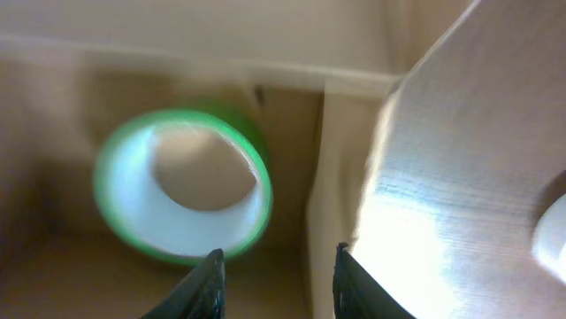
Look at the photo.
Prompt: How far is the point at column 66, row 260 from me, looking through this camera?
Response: 7.2 inches.

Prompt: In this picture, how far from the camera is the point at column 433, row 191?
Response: The camera is 8.6 inches from the point at column 433, row 191.

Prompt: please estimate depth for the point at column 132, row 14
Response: It's 3.3 inches away.

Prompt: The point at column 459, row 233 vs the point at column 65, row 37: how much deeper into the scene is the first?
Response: Looks like 6.1 inches.

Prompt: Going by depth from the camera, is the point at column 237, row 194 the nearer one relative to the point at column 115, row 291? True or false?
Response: false

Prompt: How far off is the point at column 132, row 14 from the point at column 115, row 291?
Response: approx 6.1 inches

